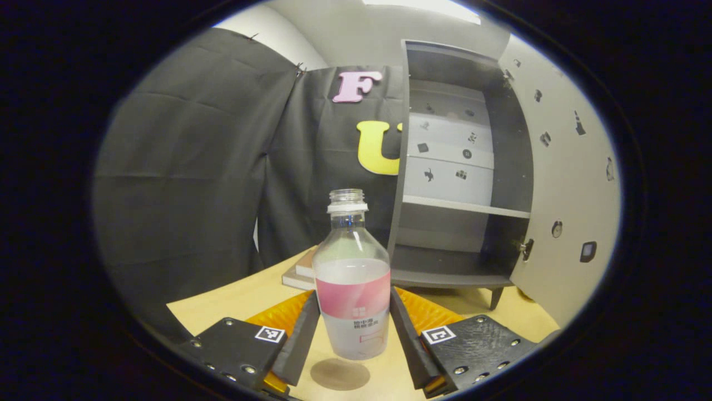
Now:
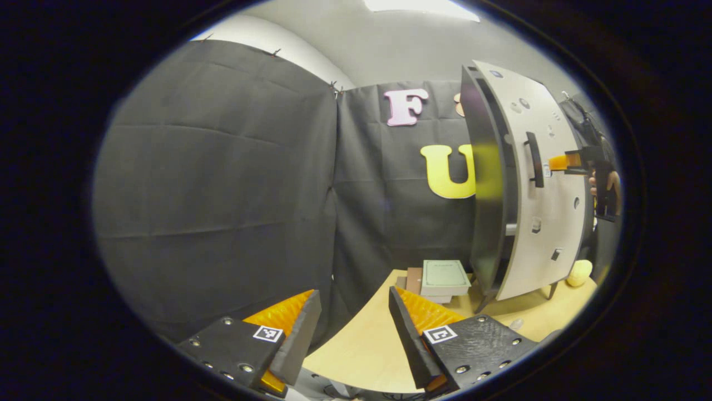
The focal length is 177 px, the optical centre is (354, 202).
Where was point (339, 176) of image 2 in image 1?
[276, 144]
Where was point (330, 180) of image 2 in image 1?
[268, 149]
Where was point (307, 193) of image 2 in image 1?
[239, 157]
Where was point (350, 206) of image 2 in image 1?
[280, 175]
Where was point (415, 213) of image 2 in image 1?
[339, 186]
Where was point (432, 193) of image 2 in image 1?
[360, 166]
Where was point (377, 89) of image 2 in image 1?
[336, 71]
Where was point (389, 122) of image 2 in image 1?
[335, 99]
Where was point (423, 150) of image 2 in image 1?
[359, 125]
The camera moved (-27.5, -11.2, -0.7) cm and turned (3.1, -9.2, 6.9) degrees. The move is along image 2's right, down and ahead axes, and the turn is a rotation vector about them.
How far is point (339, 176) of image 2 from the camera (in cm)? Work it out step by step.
In image 1: (276, 144)
Lens distortion: too large to triangulate
Depth ≈ 109.7 cm
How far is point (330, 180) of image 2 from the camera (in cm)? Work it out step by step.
In image 1: (268, 149)
Lens distortion: too large to triangulate
Depth ≈ 112.0 cm
